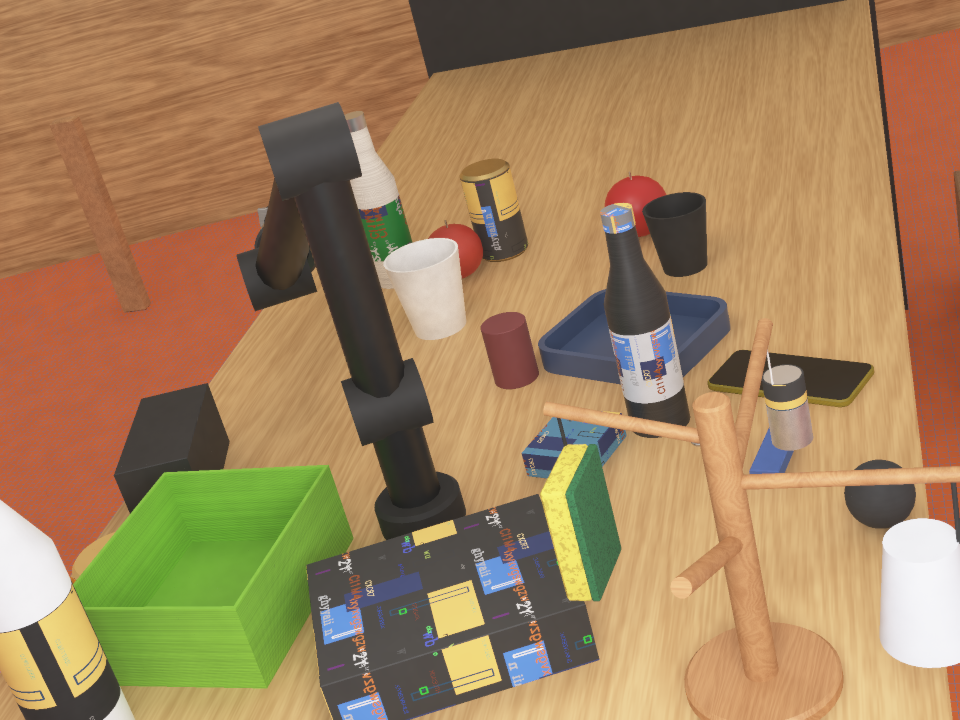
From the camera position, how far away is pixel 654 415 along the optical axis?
1348mm

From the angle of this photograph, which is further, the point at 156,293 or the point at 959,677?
the point at 156,293

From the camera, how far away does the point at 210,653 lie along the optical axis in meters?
1.160

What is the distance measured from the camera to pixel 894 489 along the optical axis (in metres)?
1.121

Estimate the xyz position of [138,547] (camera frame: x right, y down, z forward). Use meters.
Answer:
(-0.319, 0.175, 1.304)

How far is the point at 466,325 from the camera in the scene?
5.529 ft

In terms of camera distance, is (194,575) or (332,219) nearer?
(332,219)

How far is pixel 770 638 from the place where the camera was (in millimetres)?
998

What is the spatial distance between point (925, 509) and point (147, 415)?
0.802m

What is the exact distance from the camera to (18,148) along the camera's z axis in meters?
4.081

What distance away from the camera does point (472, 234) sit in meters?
1.786

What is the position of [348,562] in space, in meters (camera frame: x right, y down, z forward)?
(-0.113, 0.173, 1.195)

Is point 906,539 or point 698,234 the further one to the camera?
point 698,234

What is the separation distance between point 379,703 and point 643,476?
1.191 ft

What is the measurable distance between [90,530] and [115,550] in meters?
1.567

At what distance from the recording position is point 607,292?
1.314m

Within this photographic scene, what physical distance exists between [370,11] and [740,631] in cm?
327.0
